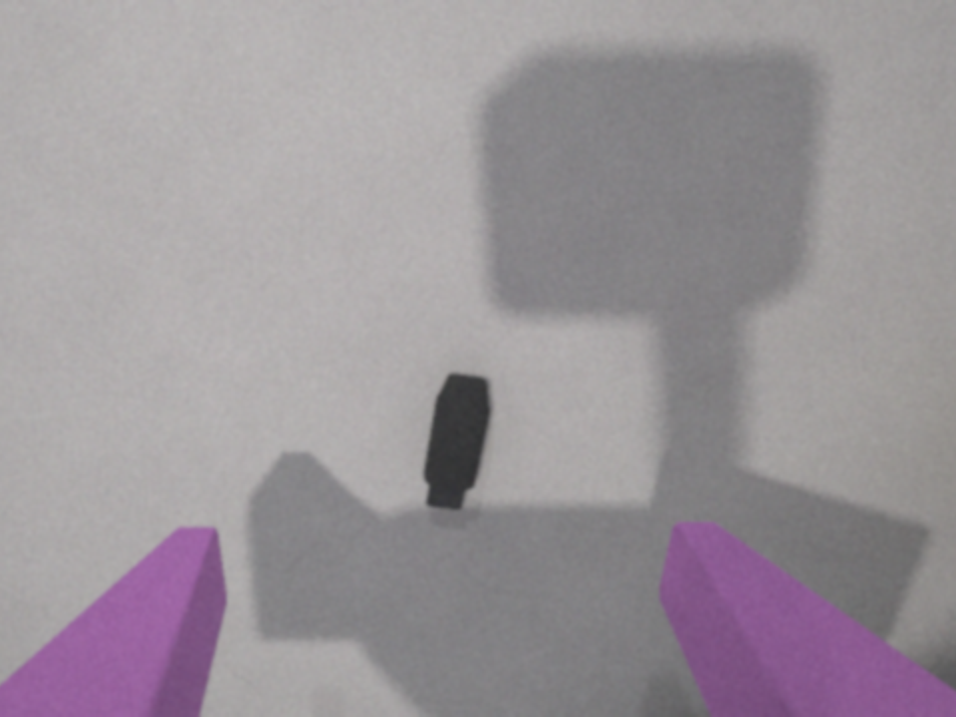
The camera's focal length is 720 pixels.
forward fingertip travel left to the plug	33 millimetres
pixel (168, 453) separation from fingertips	72 millimetres
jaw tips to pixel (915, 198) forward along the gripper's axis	40 millimetres
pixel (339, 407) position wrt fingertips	19 millimetres to the left, 5 millimetres up and 41 millimetres forward
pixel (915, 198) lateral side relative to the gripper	right
